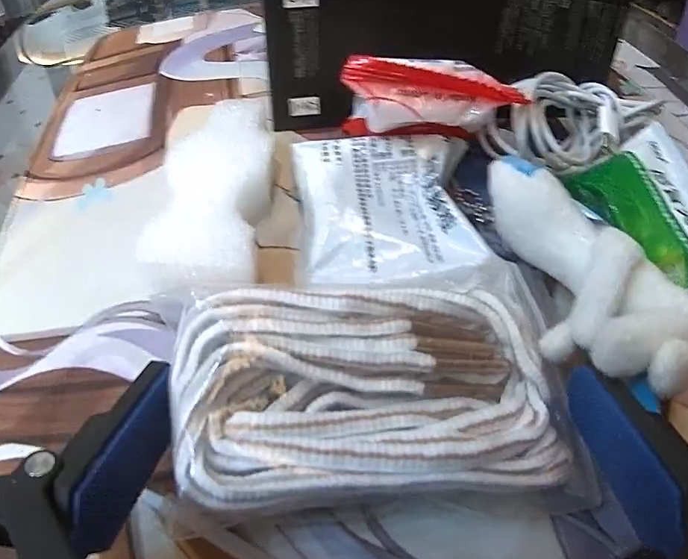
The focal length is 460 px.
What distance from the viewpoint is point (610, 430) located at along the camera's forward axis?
84 mm

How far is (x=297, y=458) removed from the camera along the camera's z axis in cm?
8.7

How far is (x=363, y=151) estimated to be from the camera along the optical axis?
0.553 ft

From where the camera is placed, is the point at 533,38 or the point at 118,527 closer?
the point at 118,527

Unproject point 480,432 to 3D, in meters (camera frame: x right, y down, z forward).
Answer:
(0.029, 0.034, 0.093)

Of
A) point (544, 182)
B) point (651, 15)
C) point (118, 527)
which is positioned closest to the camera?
point (118, 527)

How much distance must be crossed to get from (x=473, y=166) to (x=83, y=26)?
15.05 inches

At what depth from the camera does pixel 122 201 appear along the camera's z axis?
0.564ft

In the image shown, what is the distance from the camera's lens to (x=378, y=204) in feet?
0.52

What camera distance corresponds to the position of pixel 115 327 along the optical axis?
0.445 feet

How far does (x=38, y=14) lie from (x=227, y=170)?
1.607 feet

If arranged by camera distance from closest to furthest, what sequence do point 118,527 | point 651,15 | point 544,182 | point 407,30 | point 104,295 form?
point 118,527 → point 544,182 → point 104,295 → point 407,30 → point 651,15

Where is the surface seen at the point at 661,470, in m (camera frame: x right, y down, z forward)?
(0.055, 0.036, 0.062)

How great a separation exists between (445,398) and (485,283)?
0.149ft

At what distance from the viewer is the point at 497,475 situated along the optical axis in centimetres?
9.1

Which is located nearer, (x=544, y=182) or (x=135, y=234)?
(x=544, y=182)

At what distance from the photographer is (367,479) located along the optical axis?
87 mm

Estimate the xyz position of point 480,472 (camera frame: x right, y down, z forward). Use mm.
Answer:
(29, 43, 91)

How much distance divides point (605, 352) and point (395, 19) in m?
0.15

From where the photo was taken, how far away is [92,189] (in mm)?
177

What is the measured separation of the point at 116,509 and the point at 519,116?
16.5cm

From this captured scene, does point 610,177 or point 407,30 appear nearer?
point 610,177

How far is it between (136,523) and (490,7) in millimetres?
222
